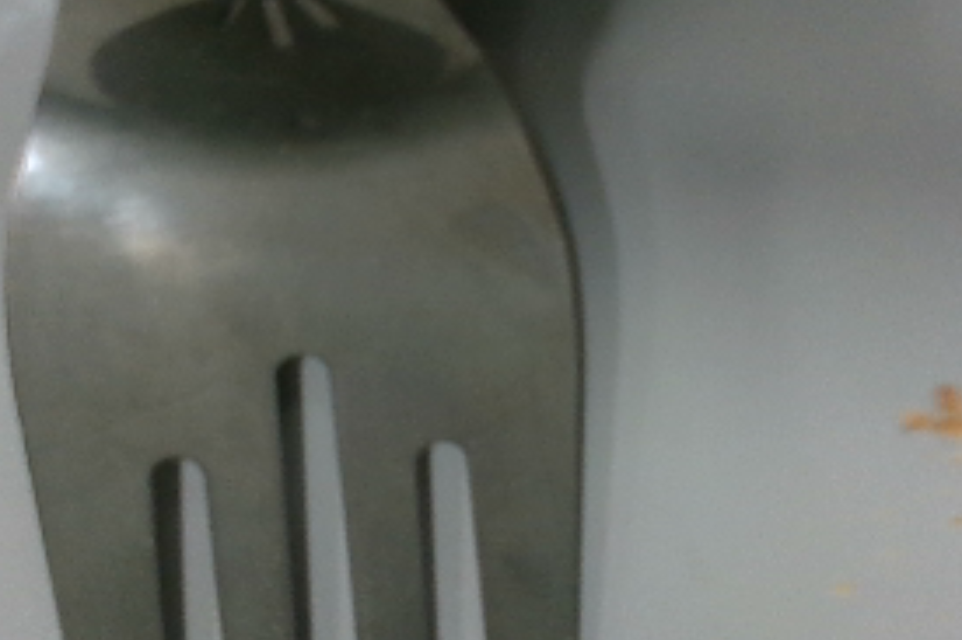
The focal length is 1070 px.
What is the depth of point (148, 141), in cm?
7.3
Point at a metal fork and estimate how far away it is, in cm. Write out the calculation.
Position in the image: (281, 169)
Opposite edges: (8, 307), (575, 307)
Size in the image = 575 - 8 = 567 px
Actual size ≈ 4.1 cm
Depth = focal length · actual size / size in the image = 1070 · 4.1 / 567 = 7.7 cm
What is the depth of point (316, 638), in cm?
9.0
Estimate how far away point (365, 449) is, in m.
0.08
